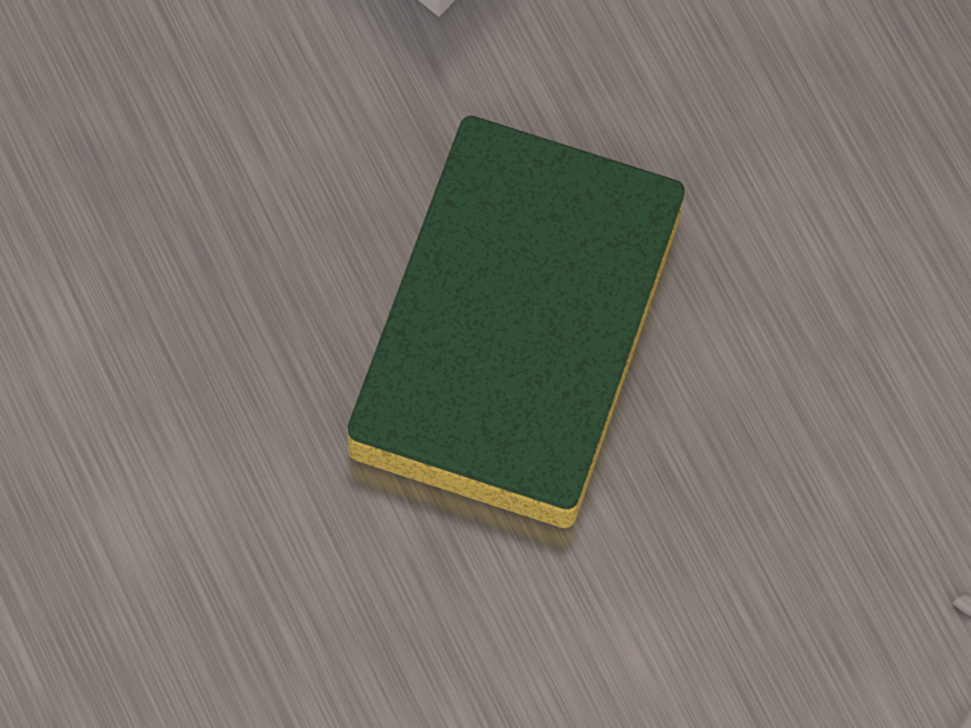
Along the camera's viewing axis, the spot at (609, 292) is 4 ft out.
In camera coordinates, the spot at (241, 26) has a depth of 4 ft.
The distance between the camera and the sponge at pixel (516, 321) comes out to 4 ft.
